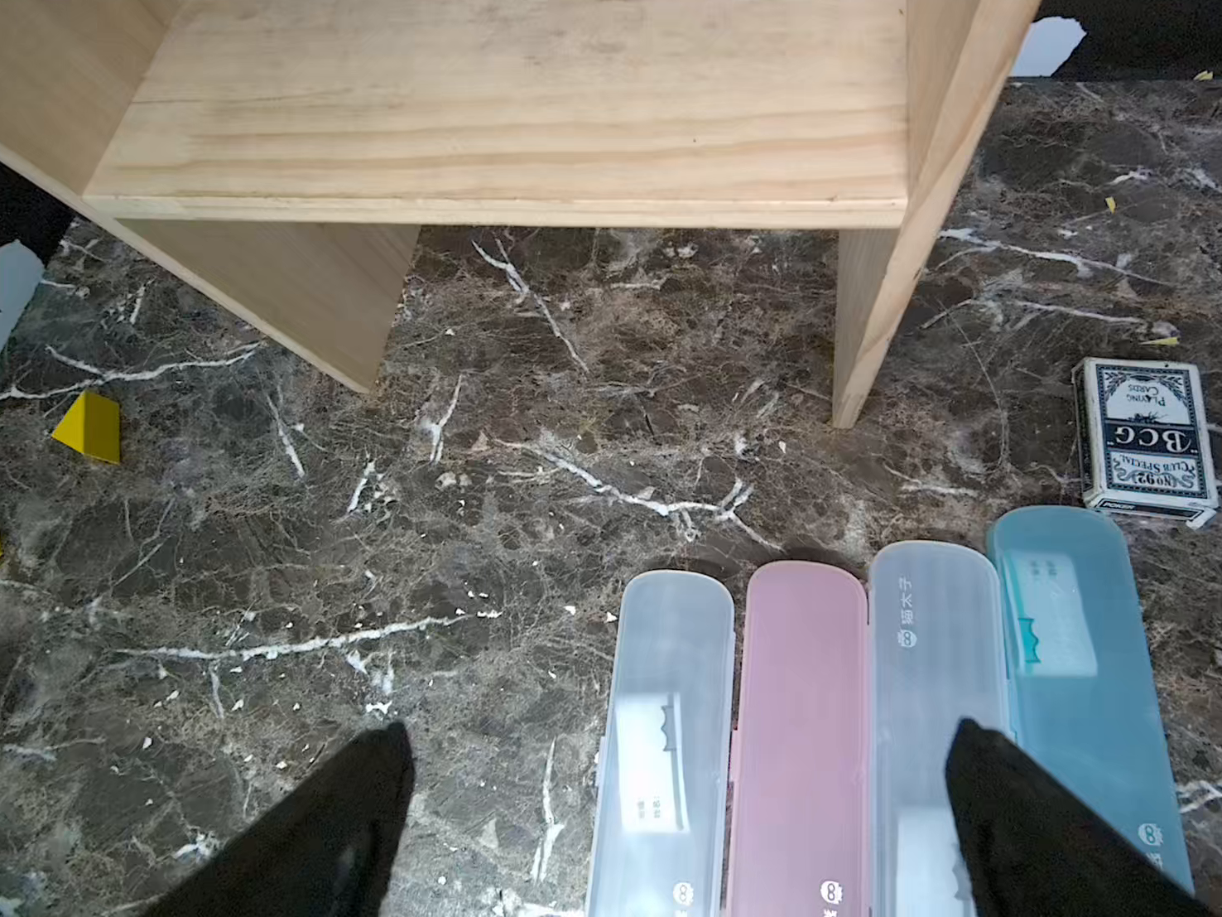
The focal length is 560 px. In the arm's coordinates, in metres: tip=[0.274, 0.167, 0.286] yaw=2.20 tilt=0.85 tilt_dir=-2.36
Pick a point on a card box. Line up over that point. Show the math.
Card box: at (1146, 439)
Spot straight below the gripper: (747, 692)
Error right in the picture ≈ 0.256 m
Error up in the picture ≈ 0.140 m
Picture right, in the arm's axes = (cos(yaw), sin(yaw)) = (cos(2.20), sin(2.20)) = (-0.589, 0.808)
Picture up, in the arm's axes = (-sin(yaw), cos(yaw)) = (-0.808, -0.589)
Move = error right · picture right + error up · picture up = 0.256 · (-0.589, 0.808) + 0.140 · (-0.808, -0.589) = (-0.264, 0.124) m
New position = tip + move = (0.274, 0.167) + (-0.264, 0.124) = (0.010, 0.291) m
Length of the move = √((-0.264)² + 0.124²) = 0.292 m
Lined up to begin with (within 0.02 m)? 0.292 ≥ 0.02, so no
